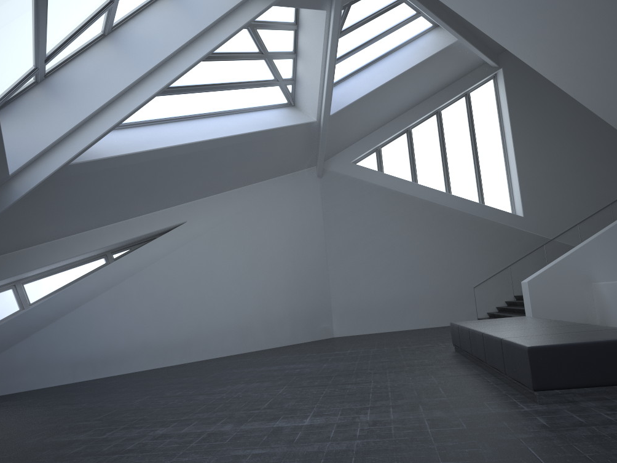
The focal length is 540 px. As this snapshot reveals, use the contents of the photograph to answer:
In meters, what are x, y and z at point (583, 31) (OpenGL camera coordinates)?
(5.32, 3.88, -10.51)

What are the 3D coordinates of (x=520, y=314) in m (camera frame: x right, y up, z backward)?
(6.33, -2.47, -16.23)

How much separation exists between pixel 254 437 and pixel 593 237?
11642mm

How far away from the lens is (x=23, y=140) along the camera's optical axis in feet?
33.0

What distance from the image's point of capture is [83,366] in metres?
11.6

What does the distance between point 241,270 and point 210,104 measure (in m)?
4.72

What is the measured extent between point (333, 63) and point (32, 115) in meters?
8.40

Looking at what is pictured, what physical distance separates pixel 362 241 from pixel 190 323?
7459mm

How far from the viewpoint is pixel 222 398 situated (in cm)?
753

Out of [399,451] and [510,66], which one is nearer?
[399,451]

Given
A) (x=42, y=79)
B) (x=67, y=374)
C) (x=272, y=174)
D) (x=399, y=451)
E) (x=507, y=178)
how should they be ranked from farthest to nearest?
(x=507, y=178) → (x=272, y=174) → (x=67, y=374) → (x=42, y=79) → (x=399, y=451)

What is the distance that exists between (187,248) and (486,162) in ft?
41.1

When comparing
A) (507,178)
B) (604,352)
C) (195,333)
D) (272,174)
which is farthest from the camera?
(507,178)

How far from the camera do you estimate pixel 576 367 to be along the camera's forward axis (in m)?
5.35

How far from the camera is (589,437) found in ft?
13.5

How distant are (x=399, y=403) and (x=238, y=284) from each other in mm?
9866

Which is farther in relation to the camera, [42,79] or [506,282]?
[506,282]

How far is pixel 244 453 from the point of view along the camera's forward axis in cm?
455

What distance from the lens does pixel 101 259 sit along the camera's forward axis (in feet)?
43.2

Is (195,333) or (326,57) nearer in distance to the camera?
(195,333)

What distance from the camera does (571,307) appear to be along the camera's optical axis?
42.8ft

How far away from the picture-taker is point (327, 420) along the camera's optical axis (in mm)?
5514

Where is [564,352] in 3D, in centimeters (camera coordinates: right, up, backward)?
(253, -120, -538)
